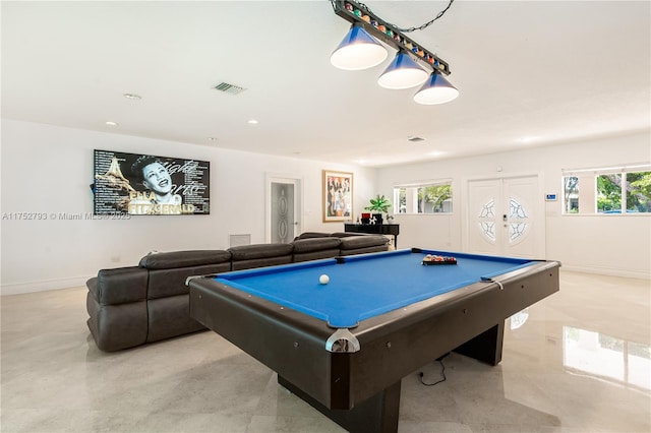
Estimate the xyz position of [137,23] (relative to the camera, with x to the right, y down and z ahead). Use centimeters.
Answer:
(-127, -130, 212)

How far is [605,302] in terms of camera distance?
3.79 metres

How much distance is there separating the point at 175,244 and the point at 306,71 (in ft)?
13.9

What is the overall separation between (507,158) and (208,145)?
6183 mm

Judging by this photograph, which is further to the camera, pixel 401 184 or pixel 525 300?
pixel 401 184

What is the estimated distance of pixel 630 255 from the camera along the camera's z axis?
206 inches

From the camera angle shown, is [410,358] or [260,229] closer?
[410,358]

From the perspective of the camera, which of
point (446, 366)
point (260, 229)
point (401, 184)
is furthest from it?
point (401, 184)

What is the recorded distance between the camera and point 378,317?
1115 mm

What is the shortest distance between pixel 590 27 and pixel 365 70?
161cm

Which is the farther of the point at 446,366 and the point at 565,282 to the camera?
the point at 565,282

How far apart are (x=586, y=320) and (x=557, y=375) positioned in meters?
1.49

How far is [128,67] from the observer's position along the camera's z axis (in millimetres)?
2744

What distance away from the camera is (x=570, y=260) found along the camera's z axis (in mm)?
5887

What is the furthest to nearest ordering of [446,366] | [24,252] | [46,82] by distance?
[24,252]
[46,82]
[446,366]

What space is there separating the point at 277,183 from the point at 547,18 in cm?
579

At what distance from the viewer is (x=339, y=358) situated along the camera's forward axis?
0.91 meters

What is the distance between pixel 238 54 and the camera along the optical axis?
8.29 feet

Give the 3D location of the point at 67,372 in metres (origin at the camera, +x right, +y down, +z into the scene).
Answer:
(-1.80, 1.09, 2.19)

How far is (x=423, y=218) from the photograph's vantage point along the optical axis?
8.23m

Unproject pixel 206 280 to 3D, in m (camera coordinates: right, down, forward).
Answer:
(-0.66, 0.36, 1.75)

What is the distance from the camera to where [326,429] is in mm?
1605

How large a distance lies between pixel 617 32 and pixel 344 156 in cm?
522
